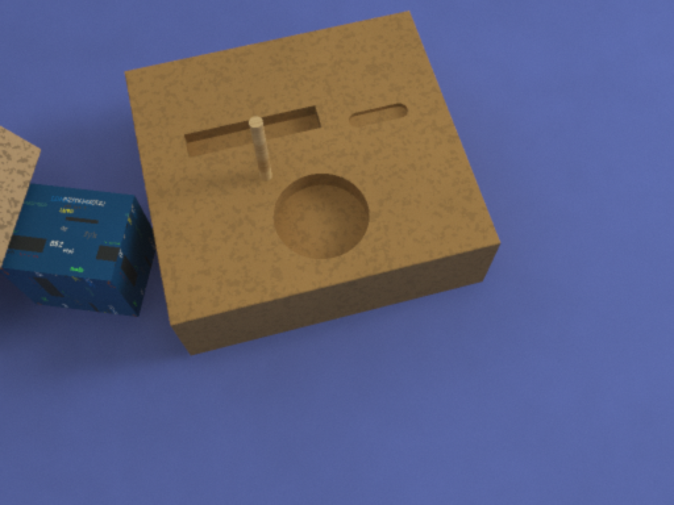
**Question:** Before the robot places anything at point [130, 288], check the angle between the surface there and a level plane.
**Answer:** 90 deg

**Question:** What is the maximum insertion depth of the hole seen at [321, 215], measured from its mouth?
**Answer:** 13mm

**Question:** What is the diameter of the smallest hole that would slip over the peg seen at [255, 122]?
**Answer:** 7mm

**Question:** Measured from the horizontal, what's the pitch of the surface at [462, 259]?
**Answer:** 90 deg

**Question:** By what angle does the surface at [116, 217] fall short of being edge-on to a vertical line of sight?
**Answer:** 90 deg

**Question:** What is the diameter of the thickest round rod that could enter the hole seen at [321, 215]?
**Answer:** 52mm

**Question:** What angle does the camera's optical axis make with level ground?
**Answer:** 66 deg

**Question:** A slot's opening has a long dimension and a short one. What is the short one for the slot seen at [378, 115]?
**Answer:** 10mm

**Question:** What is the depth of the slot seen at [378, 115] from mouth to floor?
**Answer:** 3mm

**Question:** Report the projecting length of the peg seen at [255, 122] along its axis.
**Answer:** 53mm

